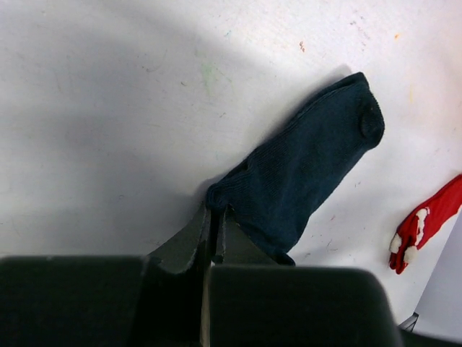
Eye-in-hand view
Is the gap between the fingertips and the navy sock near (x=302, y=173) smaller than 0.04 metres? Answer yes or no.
no
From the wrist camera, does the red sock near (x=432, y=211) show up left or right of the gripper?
Right, I think.
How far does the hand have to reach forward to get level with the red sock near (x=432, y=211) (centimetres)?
Looks like 13.7 centimetres.
